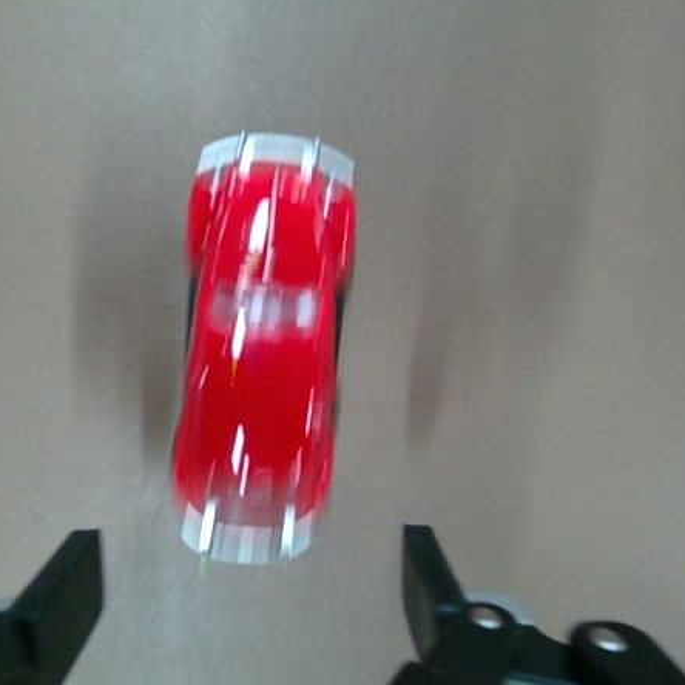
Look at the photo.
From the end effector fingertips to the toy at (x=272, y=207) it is 9.6 cm.
